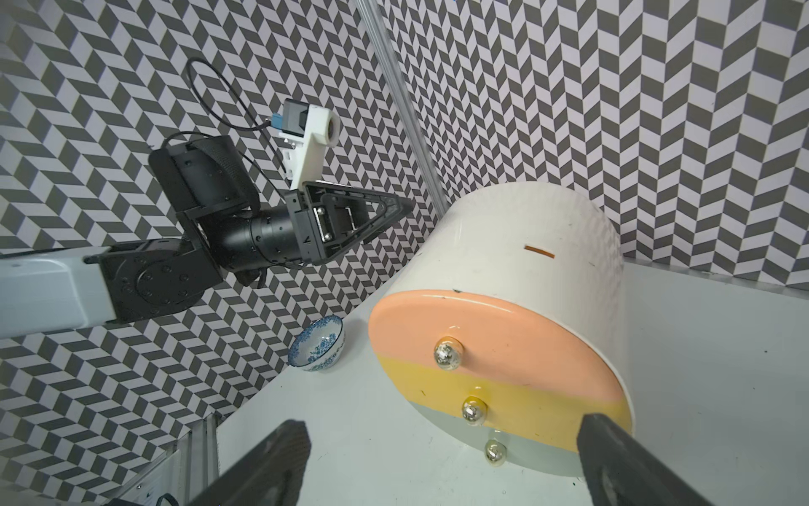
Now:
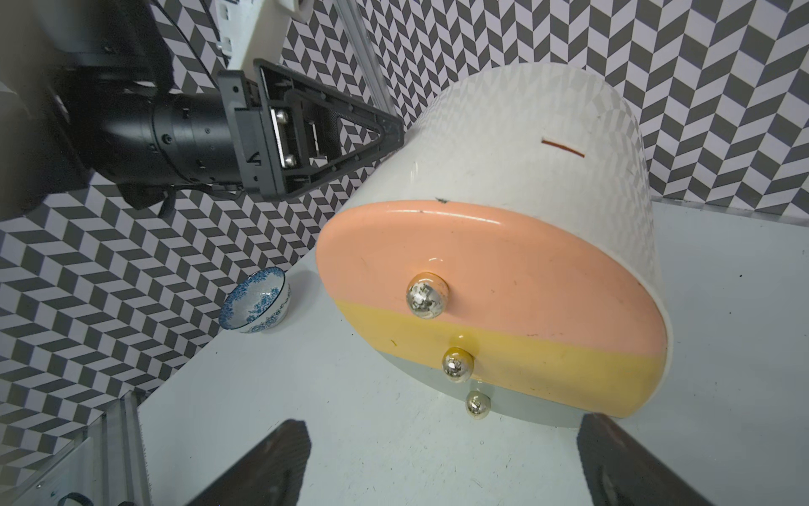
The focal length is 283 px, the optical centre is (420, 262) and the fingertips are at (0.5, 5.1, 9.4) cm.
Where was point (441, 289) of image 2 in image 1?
[458, 349]
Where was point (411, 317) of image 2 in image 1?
[436, 369]
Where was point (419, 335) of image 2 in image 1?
[443, 385]
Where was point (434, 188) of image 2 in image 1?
[451, 281]
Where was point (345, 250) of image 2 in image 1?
[390, 320]
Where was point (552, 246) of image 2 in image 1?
[528, 322]
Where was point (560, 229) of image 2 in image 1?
[532, 311]
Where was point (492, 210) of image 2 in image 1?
[488, 298]
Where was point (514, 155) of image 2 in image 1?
[505, 258]
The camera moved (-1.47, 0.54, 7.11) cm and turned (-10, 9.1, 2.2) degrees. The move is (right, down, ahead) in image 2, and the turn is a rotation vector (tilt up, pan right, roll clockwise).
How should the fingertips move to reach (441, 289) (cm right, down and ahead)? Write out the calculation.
Match in image 1: (458, 349)
Lens distortion: small
Without the rotation = (458, 349) rotated by (10, -9.1, -2.2) degrees = (414, 296)
Shift in x = 414 − 441 = -27 px
Pixels from centre = 414 − 420 = -6 px
Depth = (focal length × move right − pixels from centre × move ahead) / shift = (283 × (-1.47) − (-6) × 7.11) / (-27) = (-416.01 − (-42.66)) / (-27) = -373.35 / (-27) = 13.8 cm
Right of the camera = (x − centre x) × depth / focal length = (441 − 420) × 13.8 / 283 = 1.0 cm
Down from the camera = (y − centre y) × depth / focal length = (289 − 262) × 13.8 / 283 = 1.3 cm
From the fingertips = (right, down, depth) − fingertips = (1.0, 1.3, 13.8) − (0.5, 5.1, 9.4) = (0.5, -3.8, 4.4) cm
Between the fingers? no
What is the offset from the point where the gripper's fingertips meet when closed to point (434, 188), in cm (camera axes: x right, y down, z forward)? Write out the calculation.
Match in image 1: (451, 281)
Lens distortion: small, but non-square pixels can throw off triangulation
Depth ≈ 12.4 cm
Right of the camera ≈ 0.6 cm
Down from the camera ≈ -3.0 cm
From the fingertips = (right, down, depth) − fingertips = (0.6, -3.0, 12.4) − (0.5, 5.1, 9.4) = (0.1, -8.1, 3.0) cm
Between the fingers? no
